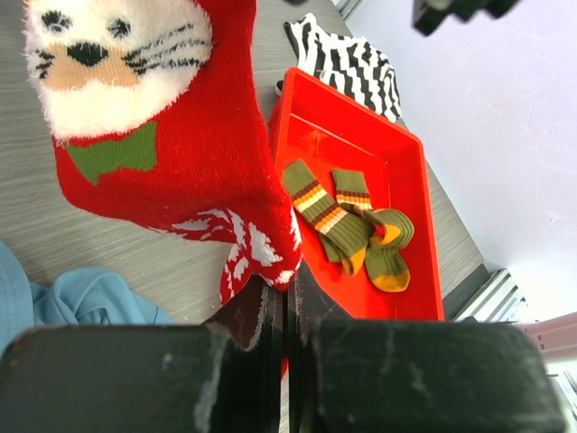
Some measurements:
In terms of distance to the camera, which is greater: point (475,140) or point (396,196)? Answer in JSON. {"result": "point (475,140)"}
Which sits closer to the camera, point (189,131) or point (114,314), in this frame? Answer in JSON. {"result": "point (189,131)"}
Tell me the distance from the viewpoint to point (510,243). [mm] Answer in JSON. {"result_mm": 789}
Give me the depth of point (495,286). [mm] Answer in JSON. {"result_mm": 763}
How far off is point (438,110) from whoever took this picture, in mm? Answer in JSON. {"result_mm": 819}
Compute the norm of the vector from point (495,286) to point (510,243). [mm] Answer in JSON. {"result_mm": 104}
